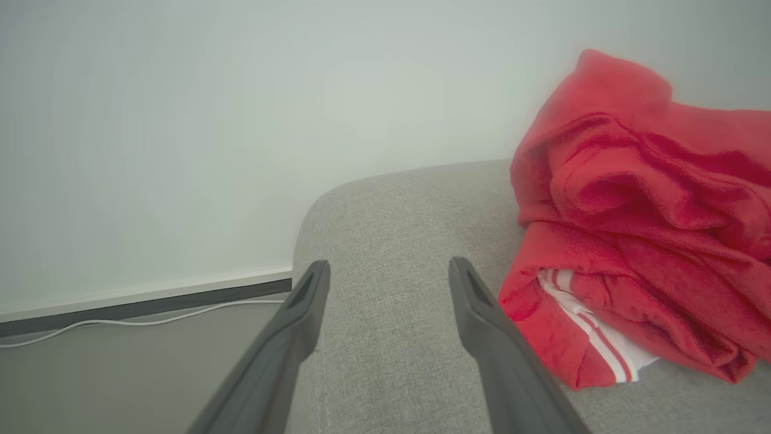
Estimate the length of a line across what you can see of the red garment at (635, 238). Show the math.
Actual size ~ 14.1 cm
Edge pixels: (635, 64), (635, 342)
Size in pixels = 342 - 64 = 278 px
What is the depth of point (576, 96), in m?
0.152
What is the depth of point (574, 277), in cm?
16.9
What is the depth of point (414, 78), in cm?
48.0
